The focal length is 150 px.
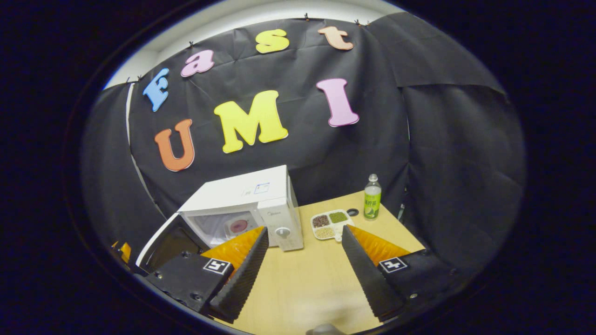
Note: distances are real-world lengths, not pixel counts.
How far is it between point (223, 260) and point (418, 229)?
1241 mm

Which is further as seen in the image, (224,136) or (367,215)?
(224,136)

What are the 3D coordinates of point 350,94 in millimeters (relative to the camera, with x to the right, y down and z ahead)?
(250, -438, 623)

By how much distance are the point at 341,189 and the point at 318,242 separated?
42.7cm

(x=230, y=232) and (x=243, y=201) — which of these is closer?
(x=243, y=201)

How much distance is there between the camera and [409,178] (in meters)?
0.78

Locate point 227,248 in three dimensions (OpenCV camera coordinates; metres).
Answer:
(-0.058, 0.070, 0.092)

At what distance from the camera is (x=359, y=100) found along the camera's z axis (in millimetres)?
641

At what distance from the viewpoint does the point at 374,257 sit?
0.08 metres

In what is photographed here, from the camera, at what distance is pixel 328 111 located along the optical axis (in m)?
0.66

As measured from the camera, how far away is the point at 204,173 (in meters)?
0.71

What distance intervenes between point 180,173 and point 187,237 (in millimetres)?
532

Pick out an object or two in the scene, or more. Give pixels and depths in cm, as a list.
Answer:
- green bottle (371,197): 45.9 cm

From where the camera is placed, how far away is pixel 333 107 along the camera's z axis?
654 mm

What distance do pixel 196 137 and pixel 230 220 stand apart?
0.52 m

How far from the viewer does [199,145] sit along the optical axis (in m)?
0.65

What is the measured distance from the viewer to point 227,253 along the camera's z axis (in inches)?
3.30

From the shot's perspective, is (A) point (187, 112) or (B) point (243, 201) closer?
(B) point (243, 201)
